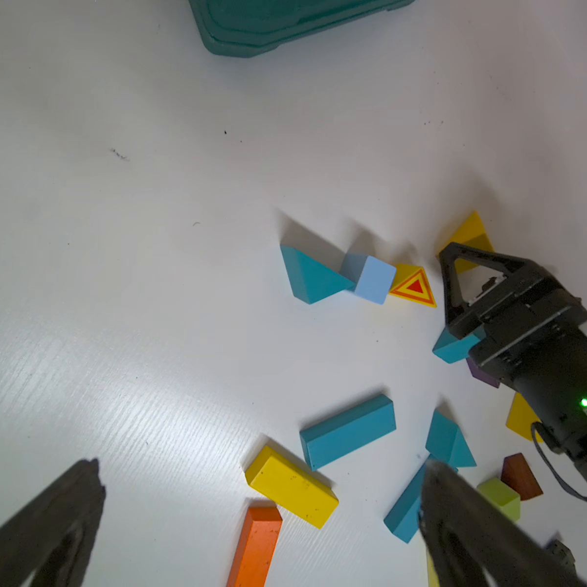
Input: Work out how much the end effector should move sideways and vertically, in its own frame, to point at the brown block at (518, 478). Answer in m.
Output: right 0.296 m, down 0.261 m
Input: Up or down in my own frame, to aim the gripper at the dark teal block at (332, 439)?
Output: down
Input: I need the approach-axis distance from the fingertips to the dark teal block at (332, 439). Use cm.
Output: around 13.7 cm
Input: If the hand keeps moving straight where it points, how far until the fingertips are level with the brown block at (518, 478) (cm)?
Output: around 18.4 cm
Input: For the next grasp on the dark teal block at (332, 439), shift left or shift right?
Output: right
